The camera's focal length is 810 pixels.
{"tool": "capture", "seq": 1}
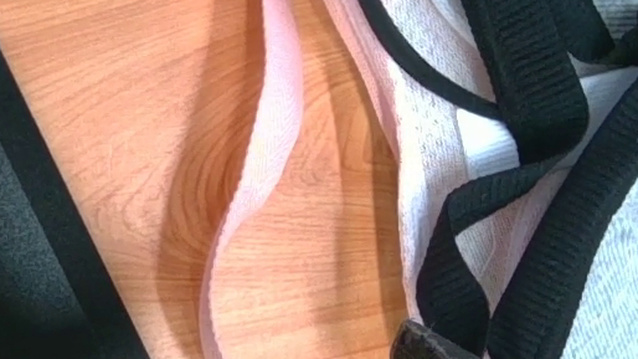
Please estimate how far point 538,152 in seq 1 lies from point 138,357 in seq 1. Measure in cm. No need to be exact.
around 11 centimeters
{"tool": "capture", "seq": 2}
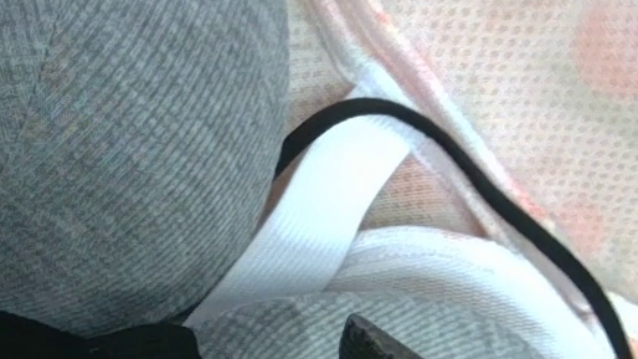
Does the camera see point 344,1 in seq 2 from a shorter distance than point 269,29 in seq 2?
no
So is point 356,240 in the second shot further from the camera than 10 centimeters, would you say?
yes
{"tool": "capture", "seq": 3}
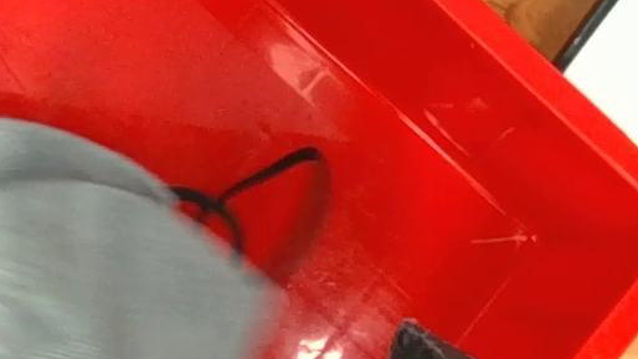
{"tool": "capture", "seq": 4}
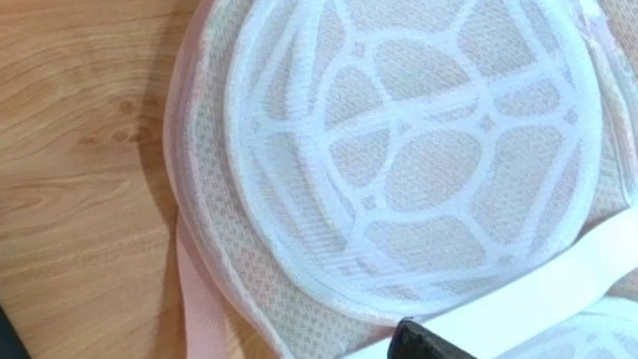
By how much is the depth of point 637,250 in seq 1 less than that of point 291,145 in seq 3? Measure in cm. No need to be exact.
14 centimeters
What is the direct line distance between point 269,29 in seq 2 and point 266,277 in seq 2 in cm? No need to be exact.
around 5 centimeters
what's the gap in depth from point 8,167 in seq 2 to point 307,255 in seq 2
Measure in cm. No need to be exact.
around 5 centimeters
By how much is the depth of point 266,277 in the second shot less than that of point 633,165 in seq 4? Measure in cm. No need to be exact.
16 centimeters
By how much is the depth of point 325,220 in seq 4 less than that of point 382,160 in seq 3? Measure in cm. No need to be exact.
9 centimeters
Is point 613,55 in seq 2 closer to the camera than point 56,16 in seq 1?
no
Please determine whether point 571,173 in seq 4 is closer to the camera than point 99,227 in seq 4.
no
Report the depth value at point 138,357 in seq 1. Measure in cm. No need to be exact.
around 19 centimeters
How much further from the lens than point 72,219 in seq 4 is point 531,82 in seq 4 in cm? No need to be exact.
around 5 centimeters
